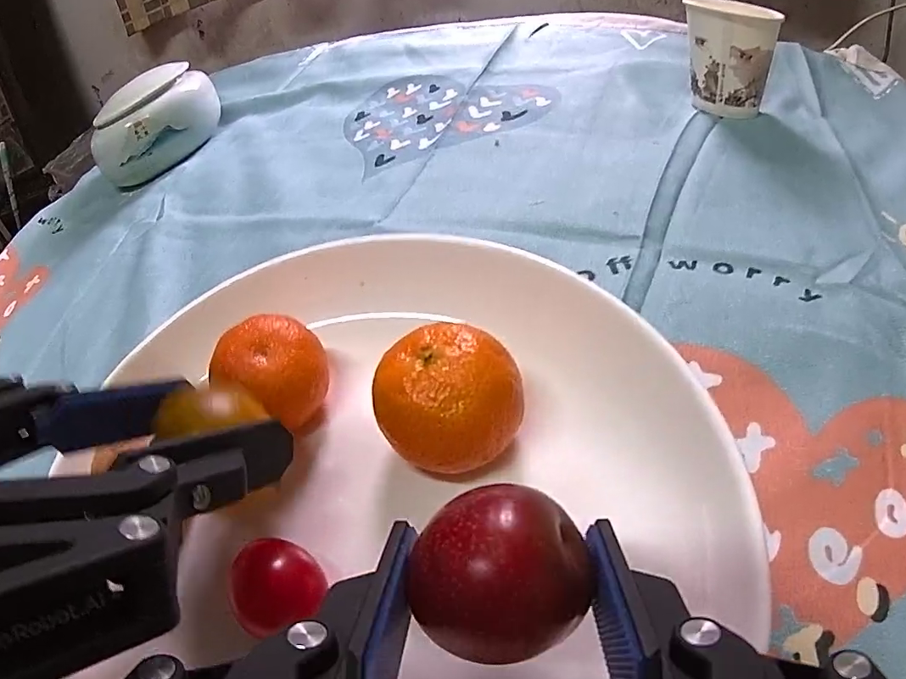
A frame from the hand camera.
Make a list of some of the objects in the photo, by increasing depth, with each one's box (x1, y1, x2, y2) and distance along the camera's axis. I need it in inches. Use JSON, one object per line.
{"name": "red cherry tomato", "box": [229, 537, 327, 638], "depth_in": 5.0}
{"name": "white ceramic jar", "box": [91, 62, 221, 187], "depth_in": 12.9}

